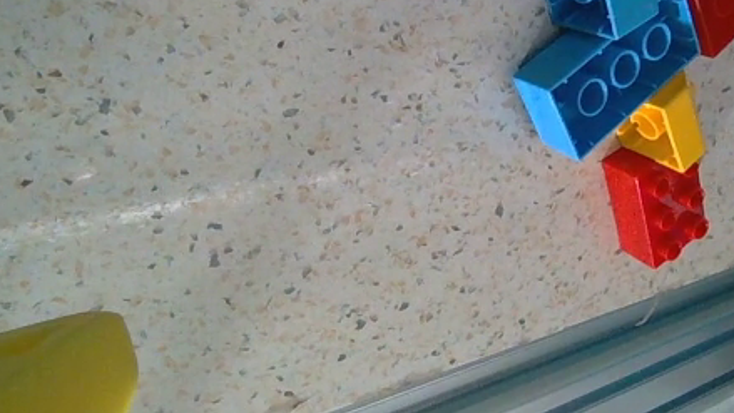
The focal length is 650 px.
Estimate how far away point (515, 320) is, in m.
0.258
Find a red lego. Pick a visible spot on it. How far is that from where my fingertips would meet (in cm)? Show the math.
Where the fingertips would meet: at (453, 353), depth ≈ 9.3 cm
Red lego: at (657, 203), depth ≈ 25.3 cm
Forward = object depth - fingertip depth = 25.3 - 9.3 = 16.0 cm
Right of the fingertips ≈ 8.2 cm
Down from the fingertips ≈ 0.0 cm
Straight-line distance = √(forward² + right² + down²) = √(16.0² + 8.2² + 0.0²) = 18.0 cm
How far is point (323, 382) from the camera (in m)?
0.219
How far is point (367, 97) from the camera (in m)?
0.197
